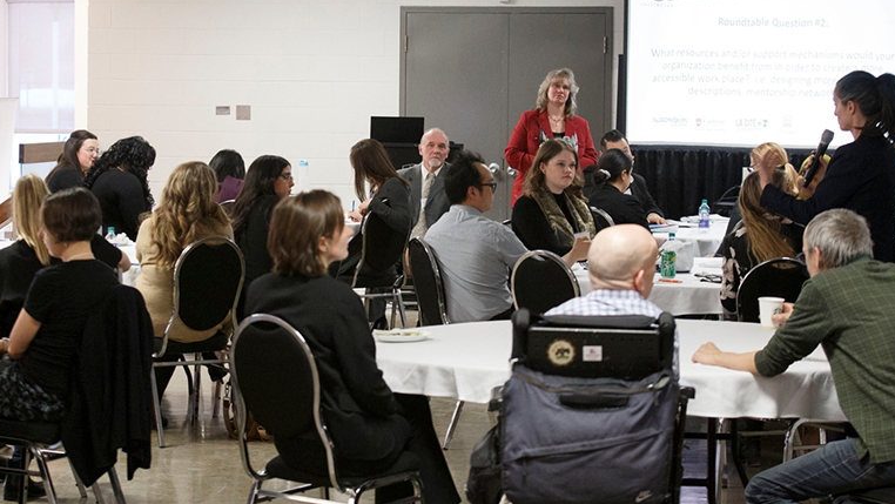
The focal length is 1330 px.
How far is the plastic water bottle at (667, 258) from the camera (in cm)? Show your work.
Edges: (670, 237), (669, 279)
True size ≈ 17.3 cm
Size in pixels = √((670 - 669)² + (279 - 237)²) = 42 px
Distance from the camera = focal length · true size / size in pixels = 1330 · 17.3 / 42 = 547.8 cm
